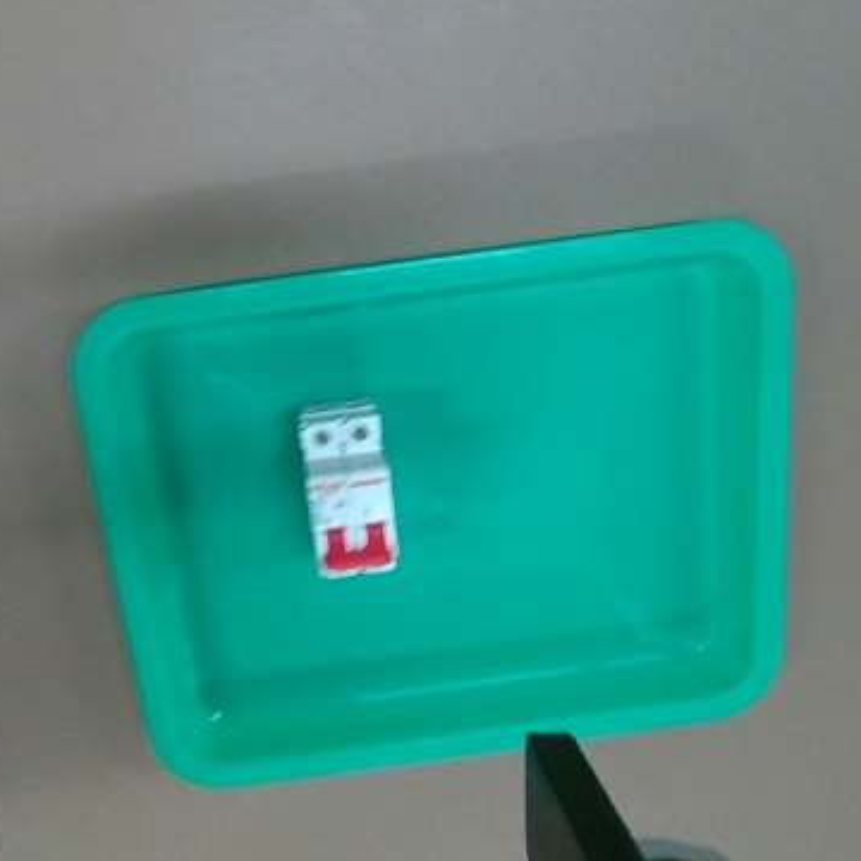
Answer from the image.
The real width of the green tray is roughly 334 mm.
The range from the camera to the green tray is 480 mm.
